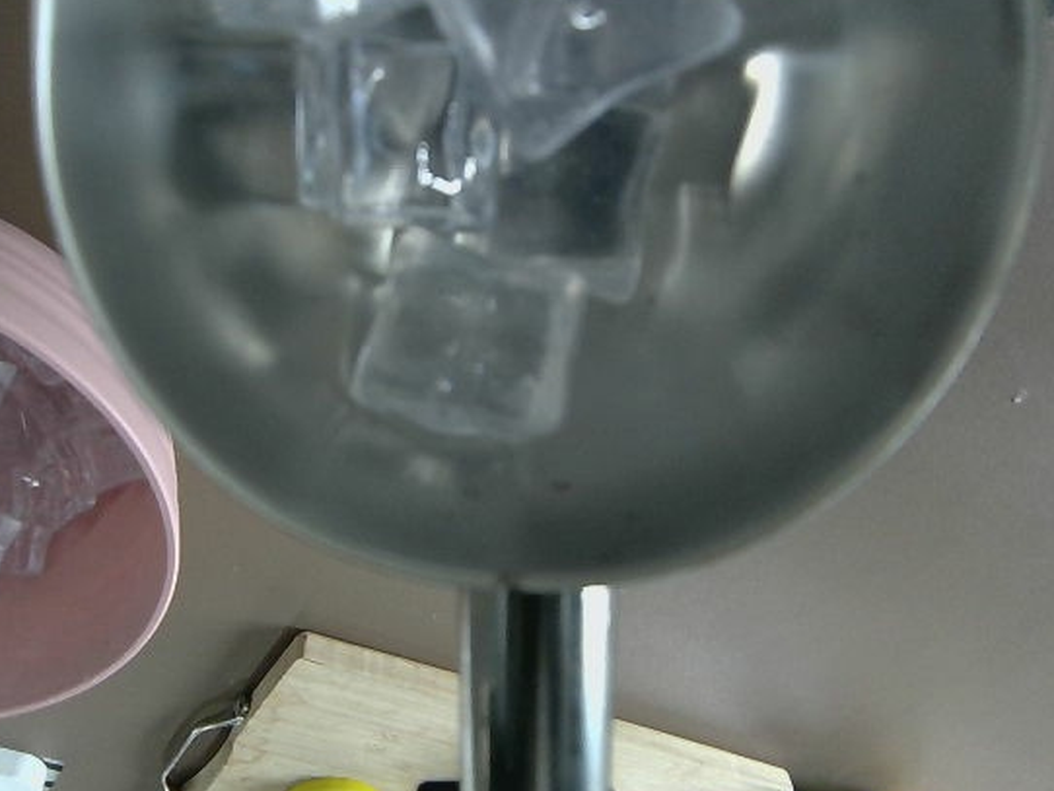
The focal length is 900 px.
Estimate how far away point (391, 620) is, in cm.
44.6
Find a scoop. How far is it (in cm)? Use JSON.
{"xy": [835, 208], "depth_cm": 15.1}
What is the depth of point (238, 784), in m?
0.49
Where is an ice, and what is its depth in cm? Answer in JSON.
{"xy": [467, 346], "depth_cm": 13.3}
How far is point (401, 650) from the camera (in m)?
0.46
